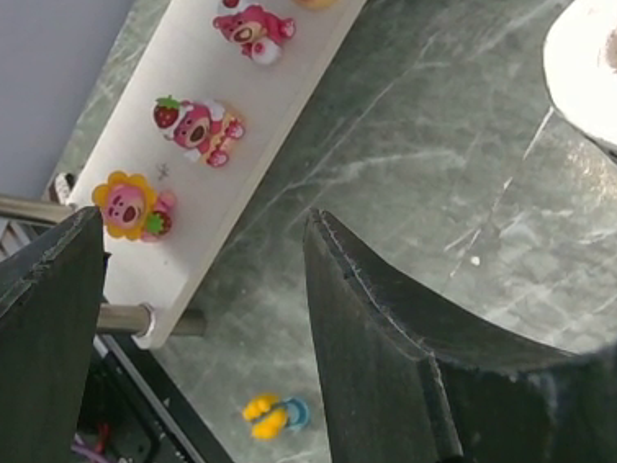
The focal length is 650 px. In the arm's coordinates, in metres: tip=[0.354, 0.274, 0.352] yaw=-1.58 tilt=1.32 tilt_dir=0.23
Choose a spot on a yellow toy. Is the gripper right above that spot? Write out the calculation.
Yellow toy: at (269, 413)
Where the gripper would land: (603, 317)
Gap right in the picture: about -0.223 m
Gap up in the picture: about -0.057 m
Picture right, in the arm's axes = (cos(yaw), sin(yaw)) = (cos(-1.58), sin(-1.58)) = (-0.009, -1.000)
Picture up, in the arm's axes = (-sin(yaw), cos(yaw)) = (1.000, -0.009)
Move = gap right * picture right + gap up * picture up = -0.223 * (-0.009, -1.000) + (-0.057) * (1.000, -0.009) = (-0.055, 0.224) m
Target = tip + move = (0.354, 0.274) + (-0.055, 0.224) = (0.299, 0.498) m
Length of the move = sqrt((-0.055)^2 + 0.224^2) = 0.231 m
Lined up (within 0.02 m)? 0.231 >= 0.02, so no
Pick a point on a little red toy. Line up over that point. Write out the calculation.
Little red toy: at (243, 23)
Where the gripper would land: (603, 317)
Gap right in the picture: about -0.176 m
Gap up in the picture: about 0.218 m
Picture right, in the arm's axes = (cos(yaw), sin(yaw)) = (cos(-1.58), sin(-1.58)) = (-0.009, -1.000)
Picture up, in the arm's axes = (-sin(yaw), cos(yaw)) = (1.000, -0.009)
Move = gap right * picture right + gap up * picture up = -0.176 * (-0.009, -1.000) + 0.218 * (1.000, -0.009) = (0.220, 0.174) m
Target = tip + move = (0.354, 0.274) + (0.220, 0.174) = (0.574, 0.448) m
Length of the move = sqrt(0.220^2 + 0.174^2) = 0.280 m
Lined up before the move (within 0.02 m)? 0.280 >= 0.02, so no
